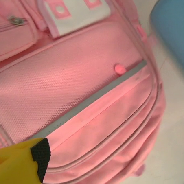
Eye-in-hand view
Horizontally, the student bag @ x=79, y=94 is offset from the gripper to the left.
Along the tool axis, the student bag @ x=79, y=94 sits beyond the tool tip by 12.0 centimeters.
